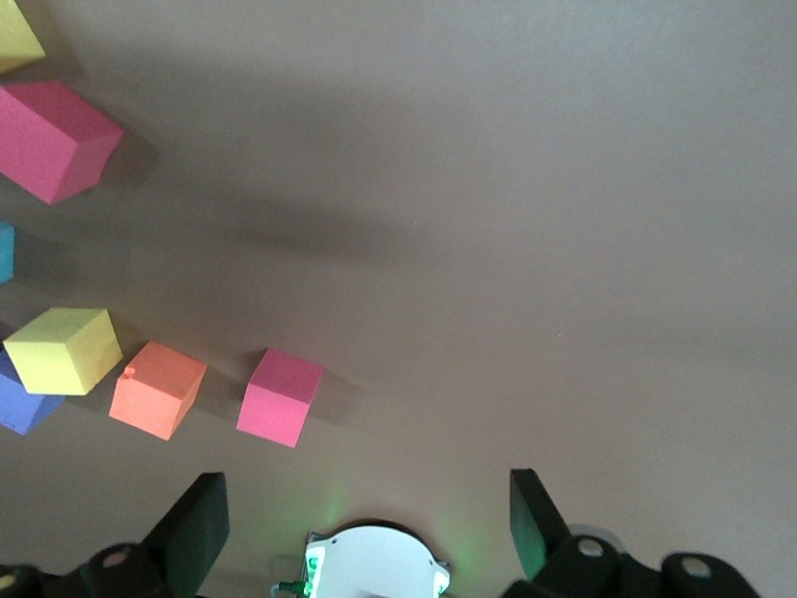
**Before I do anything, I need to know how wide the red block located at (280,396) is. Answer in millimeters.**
60

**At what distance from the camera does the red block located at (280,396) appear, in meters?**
0.440

